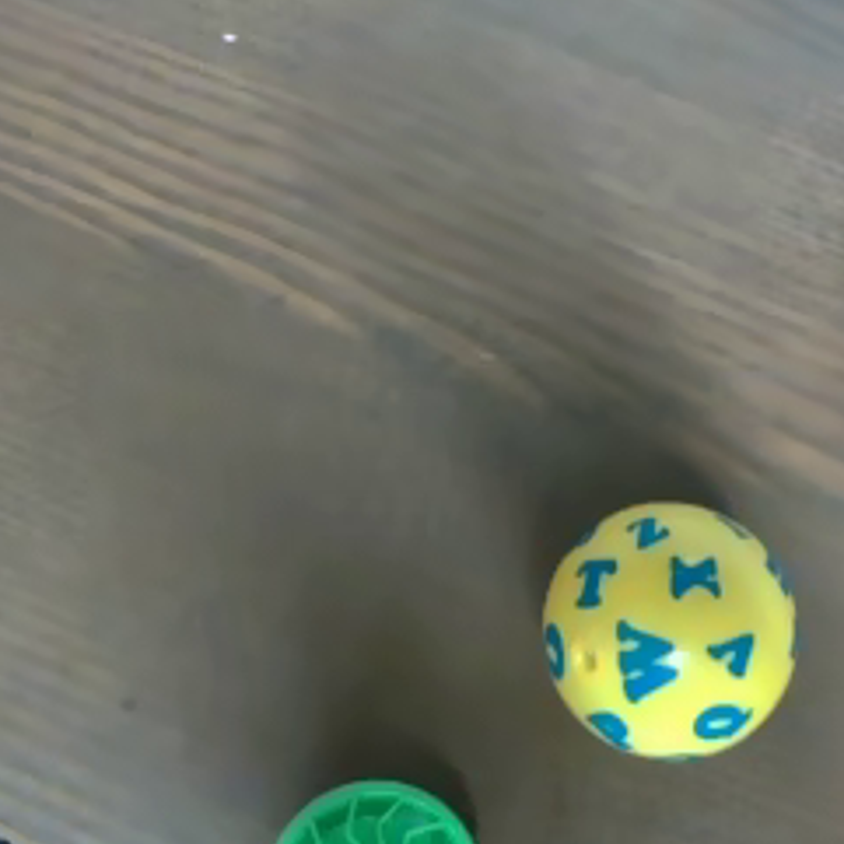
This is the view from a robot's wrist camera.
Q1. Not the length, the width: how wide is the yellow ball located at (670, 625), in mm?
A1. 60 mm or so.

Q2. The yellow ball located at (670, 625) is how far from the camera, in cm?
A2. Somewhere near 26.4 cm.

